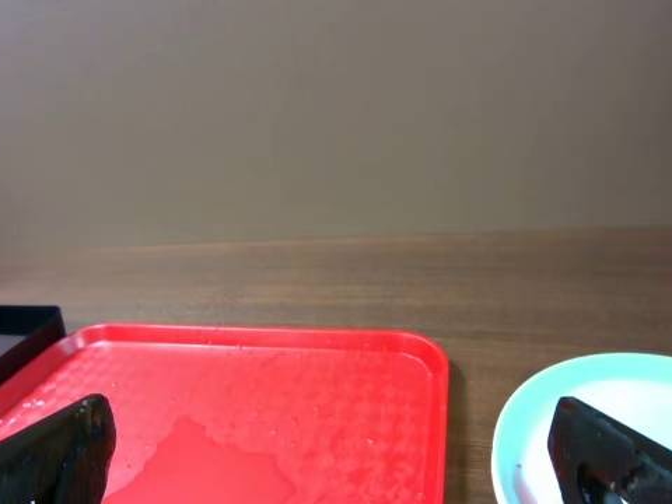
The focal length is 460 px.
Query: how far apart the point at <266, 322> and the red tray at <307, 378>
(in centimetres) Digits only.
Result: 11.4
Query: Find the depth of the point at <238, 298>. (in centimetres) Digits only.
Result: 54.5
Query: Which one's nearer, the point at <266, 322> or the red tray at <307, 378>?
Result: red tray at <307, 378>
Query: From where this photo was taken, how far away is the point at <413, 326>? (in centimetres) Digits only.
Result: 43.8
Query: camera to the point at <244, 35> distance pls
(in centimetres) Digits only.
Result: 56.5
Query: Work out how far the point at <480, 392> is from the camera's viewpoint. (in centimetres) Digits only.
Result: 34.9
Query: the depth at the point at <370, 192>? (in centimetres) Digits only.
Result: 61.9
